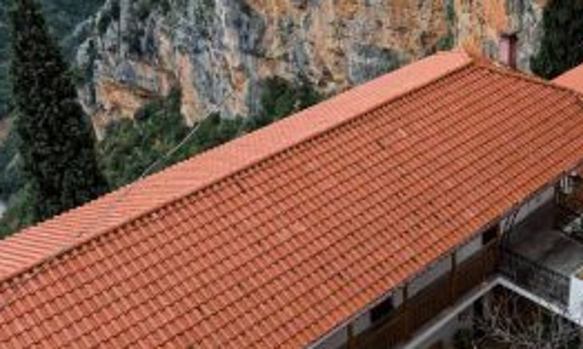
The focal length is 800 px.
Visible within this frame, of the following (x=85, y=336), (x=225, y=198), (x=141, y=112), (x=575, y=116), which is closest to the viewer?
(x=85, y=336)

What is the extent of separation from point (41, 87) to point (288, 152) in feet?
50.7

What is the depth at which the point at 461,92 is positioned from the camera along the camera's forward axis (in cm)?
1855

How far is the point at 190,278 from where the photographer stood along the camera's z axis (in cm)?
1418

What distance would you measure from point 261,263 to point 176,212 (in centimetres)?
188

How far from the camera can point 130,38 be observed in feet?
247

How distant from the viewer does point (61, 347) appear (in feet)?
42.8

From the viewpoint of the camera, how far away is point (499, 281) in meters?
17.0

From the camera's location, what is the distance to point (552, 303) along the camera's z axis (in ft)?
53.2

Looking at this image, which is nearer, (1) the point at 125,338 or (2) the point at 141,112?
(1) the point at 125,338

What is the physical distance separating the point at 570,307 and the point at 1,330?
10241 mm

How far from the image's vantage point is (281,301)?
14.1m

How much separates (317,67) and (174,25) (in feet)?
59.6

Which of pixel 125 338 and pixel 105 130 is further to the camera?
pixel 105 130

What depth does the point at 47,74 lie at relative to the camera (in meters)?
29.1

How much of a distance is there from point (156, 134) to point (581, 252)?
60.4 m

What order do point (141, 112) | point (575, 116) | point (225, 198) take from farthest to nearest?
point (141, 112)
point (575, 116)
point (225, 198)

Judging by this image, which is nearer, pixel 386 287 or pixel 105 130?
pixel 386 287

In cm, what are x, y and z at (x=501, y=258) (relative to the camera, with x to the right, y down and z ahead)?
(456, 185, 1704)

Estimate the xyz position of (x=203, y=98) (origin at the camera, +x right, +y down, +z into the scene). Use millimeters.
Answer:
(-7280, -6598, 70543)

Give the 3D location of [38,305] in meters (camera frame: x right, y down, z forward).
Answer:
(-3.80, 1.98, 13.51)

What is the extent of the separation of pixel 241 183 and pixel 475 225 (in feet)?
15.2

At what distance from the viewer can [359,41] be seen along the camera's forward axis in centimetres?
5287
